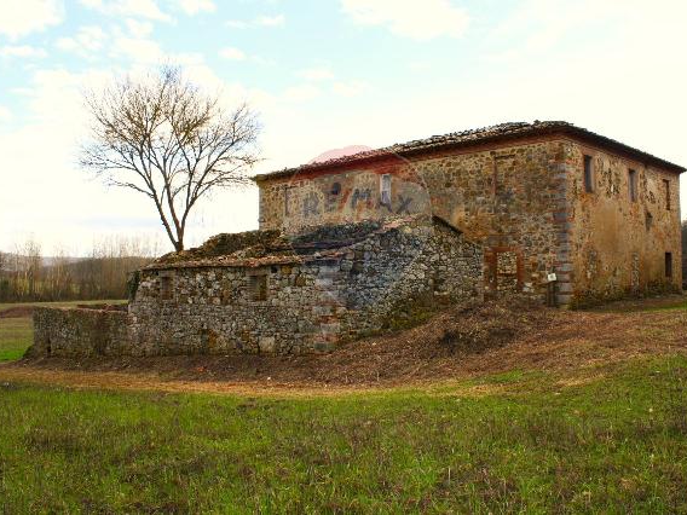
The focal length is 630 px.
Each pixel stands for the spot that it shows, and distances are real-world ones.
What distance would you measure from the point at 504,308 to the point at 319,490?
31.7ft

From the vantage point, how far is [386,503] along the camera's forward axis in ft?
15.7

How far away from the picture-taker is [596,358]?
9528 millimetres

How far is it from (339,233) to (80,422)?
984cm

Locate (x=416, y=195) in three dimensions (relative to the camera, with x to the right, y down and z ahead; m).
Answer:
(2.43, -2.06, 20.95)

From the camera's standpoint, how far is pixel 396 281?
14491mm

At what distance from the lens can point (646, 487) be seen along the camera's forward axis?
4.65 meters

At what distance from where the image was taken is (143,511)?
507 centimetres

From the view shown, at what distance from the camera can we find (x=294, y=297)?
45.5ft

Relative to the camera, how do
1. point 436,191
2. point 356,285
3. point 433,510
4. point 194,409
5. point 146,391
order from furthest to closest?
point 436,191
point 356,285
point 146,391
point 194,409
point 433,510

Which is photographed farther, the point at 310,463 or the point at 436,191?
the point at 436,191

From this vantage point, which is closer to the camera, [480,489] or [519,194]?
[480,489]

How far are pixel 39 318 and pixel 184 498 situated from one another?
16.4 m

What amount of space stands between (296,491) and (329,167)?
18.6 meters

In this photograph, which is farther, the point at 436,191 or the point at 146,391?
the point at 436,191

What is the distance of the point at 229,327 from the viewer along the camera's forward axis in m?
14.8

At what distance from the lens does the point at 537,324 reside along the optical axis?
13111 mm

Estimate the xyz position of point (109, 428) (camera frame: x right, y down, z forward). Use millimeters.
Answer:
(-2797, 2046, 7618)

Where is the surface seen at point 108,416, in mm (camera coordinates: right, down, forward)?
(-3089, 2089, 8369)

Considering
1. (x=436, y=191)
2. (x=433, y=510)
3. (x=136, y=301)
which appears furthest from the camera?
(x=436, y=191)

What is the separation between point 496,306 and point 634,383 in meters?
6.43

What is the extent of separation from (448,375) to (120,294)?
46.9 meters

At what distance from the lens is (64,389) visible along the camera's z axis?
37.8 feet
